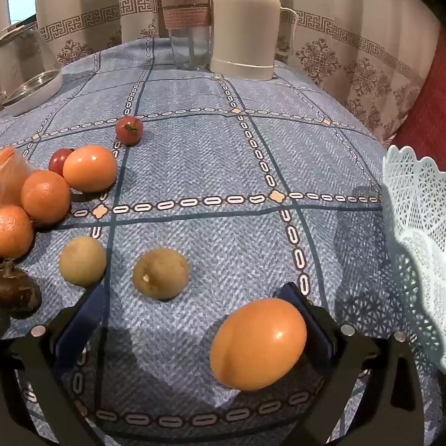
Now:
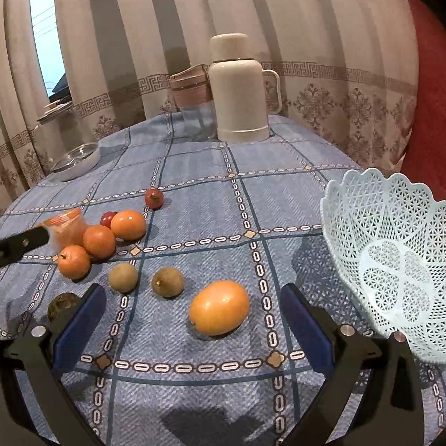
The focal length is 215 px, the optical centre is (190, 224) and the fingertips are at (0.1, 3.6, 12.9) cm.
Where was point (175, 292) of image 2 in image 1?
[173, 292]
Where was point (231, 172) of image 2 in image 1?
[236, 107]
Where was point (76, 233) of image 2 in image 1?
[10, 186]
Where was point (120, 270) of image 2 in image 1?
[78, 250]
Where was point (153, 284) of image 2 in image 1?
[135, 277]
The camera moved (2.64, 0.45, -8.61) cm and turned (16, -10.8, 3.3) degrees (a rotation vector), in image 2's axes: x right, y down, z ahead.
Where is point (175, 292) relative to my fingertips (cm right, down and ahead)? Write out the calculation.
Match in image 1: (173, 292)
Lens distortion: small
Corrected for the turn = (173, 292) rotated by (-16, 10.8, -3.3) degrees = (221, 367)
Parallax in y = 367 - 292 = 75 px
Pixels from centre = 367 - 224 = 143 px
Depth = (focal length × move down - pixels from centre × move ahead) / parallax = (215 × 0.45 - 143 × (-8.61)) / 75 = (96.75 - (-1231.23)) / 75 = 1327.98 / 75 = 17.7 cm
Right of the camera ≈ -1.3 cm
Down from the camera ≈ 5.8 cm
Offset = (right, down, depth) - fingertips = (-1.3, 5.8, 17.7) - (0.1, 3.6, 12.9) = (-1.4, 2.2, 4.8) cm
Is that point where the fingertips would close? no
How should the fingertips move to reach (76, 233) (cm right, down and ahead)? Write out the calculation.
Match in image 1: (10, 186)
Lens distortion: too large to triangulate
Estimated depth ≈ 21.5 cm
Right of the camera ≈ -12.7 cm
Down from the camera ≈ 0.9 cm
Offset = (right, down, depth) - fingertips = (-12.7, 0.9, 21.5) - (0.1, 3.6, 12.9) = (-12.8, -2.7, 8.6) cm
Is that point where the fingertips would close? no
